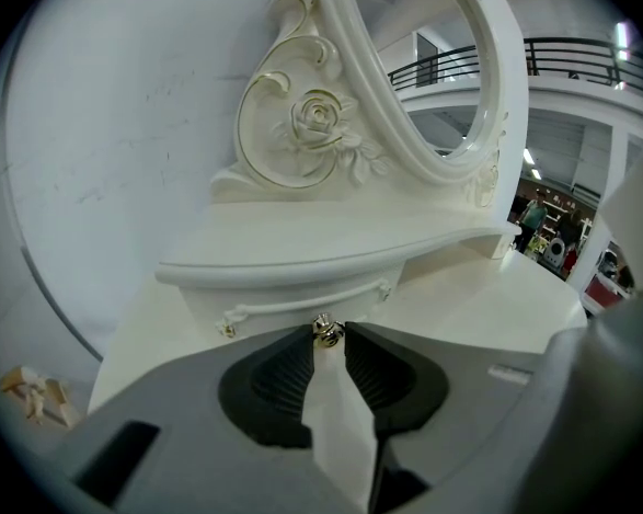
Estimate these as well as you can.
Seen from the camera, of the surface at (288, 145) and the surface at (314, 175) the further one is the surface at (314, 175).
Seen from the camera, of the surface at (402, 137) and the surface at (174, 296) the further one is the surface at (402, 137).
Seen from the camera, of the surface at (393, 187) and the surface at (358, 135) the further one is the surface at (393, 187).
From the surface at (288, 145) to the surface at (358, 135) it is 3.9 inches.
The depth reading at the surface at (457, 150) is 11.2 inches.
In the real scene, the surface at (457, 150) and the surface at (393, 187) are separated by 10.0 inches, point to point.
